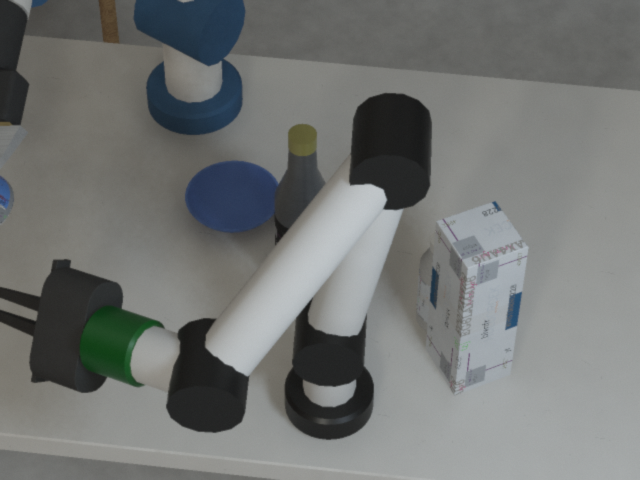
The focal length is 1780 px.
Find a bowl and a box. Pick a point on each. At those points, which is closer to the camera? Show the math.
Bowl: pixel (232, 196), depth ≈ 207.3 cm
Box: pixel (475, 296), depth ≈ 177.4 cm
Compare the depths: 177.4 < 207.3
Closer to the camera: box
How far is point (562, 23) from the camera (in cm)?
338.0
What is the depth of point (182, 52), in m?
2.056
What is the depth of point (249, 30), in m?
3.362
